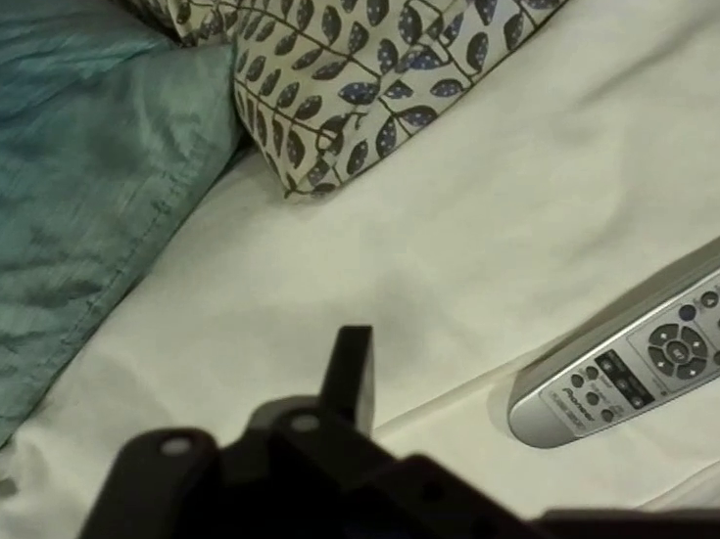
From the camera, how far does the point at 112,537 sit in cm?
9.2

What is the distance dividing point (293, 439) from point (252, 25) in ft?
1.189

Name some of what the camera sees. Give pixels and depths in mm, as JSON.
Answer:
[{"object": "grey remote", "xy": [682, 334], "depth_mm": 299}]

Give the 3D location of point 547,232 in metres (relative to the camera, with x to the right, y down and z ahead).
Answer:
(0.092, -0.018, 0.347)

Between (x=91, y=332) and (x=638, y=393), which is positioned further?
(x=91, y=332)

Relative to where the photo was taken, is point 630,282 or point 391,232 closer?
point 630,282

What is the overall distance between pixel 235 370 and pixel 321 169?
0.132m

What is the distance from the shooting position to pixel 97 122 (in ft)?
1.557

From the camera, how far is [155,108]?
469mm

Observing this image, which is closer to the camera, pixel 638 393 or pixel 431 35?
pixel 638 393

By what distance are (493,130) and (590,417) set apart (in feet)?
0.490

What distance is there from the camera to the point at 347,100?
370 mm

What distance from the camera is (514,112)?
1.173 feet

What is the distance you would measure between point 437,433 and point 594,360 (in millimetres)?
99

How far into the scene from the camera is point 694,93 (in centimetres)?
32.0

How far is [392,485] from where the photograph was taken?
9.2 centimetres

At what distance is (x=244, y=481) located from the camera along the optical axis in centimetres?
11.2

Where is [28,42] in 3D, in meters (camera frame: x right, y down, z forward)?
(-0.221, -0.153, 0.510)
